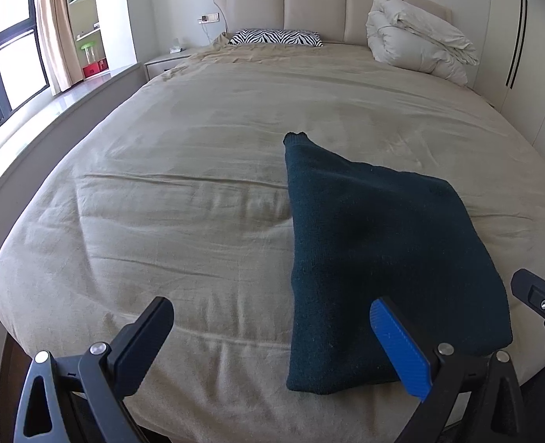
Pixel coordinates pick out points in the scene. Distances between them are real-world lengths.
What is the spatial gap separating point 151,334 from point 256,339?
122 millimetres

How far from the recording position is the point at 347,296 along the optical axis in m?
0.18

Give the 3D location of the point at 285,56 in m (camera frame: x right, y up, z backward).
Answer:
(0.063, 0.767, -0.924)

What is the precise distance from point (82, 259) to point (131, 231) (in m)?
0.08

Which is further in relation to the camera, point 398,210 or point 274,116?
point 274,116

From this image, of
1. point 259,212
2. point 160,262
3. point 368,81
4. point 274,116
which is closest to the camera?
point 160,262

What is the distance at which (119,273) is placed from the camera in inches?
8.64

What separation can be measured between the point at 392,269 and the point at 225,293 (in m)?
0.15

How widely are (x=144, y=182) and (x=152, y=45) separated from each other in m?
2.09

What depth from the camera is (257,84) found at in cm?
59.7

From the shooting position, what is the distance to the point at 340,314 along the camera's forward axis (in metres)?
0.17

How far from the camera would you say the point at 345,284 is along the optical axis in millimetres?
181

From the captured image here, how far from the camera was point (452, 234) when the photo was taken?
21.6 centimetres

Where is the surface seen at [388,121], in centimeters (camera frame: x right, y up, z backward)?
(26.9, 23.4, -47.7)

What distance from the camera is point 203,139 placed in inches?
15.25

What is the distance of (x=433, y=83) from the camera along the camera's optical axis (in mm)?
848

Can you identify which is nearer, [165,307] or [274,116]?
[165,307]

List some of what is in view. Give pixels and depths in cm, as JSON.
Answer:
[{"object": "bed", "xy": [192, 191], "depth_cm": 30.2}]
